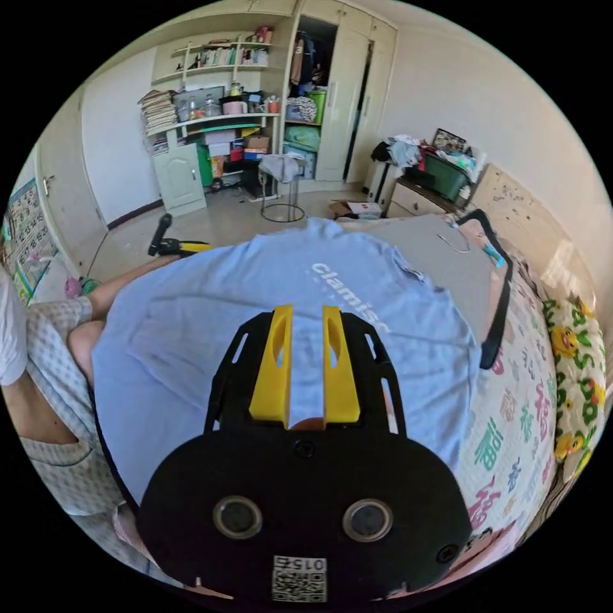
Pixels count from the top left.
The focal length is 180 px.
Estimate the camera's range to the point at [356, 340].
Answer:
About 89 millimetres
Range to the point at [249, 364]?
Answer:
About 76 millimetres
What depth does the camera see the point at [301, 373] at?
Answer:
About 223 millimetres
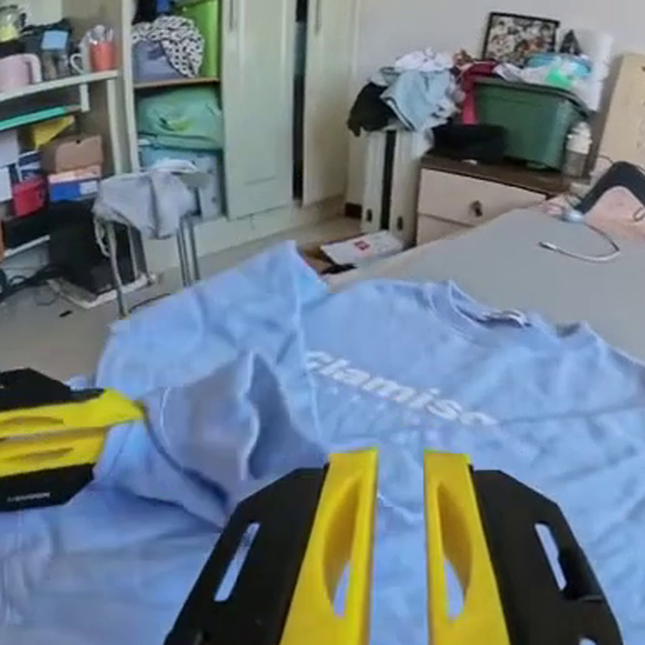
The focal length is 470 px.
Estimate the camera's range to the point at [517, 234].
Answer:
About 927 millimetres
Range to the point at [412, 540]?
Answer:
About 239 millimetres
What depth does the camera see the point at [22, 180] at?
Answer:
About 1810 millimetres
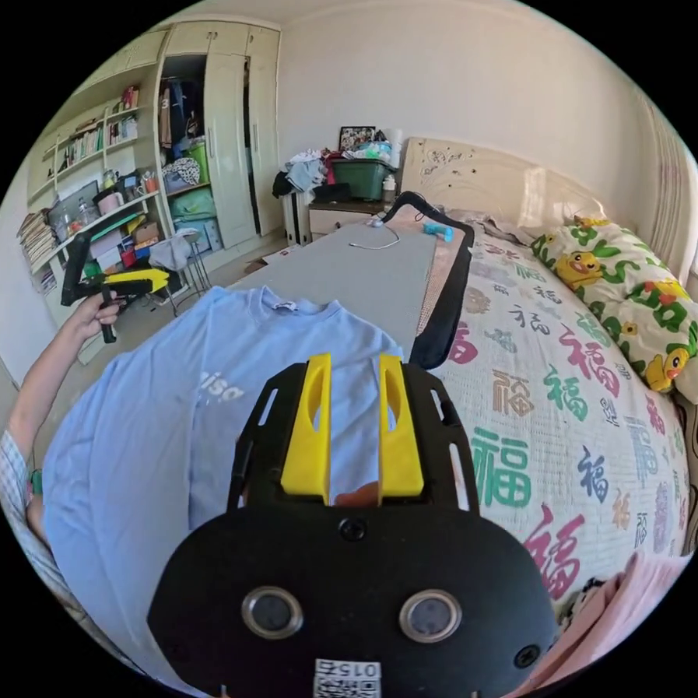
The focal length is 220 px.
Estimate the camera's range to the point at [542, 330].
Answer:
About 377 millimetres
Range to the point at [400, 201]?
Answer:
About 1054 millimetres
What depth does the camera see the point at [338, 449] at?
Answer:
About 204 millimetres
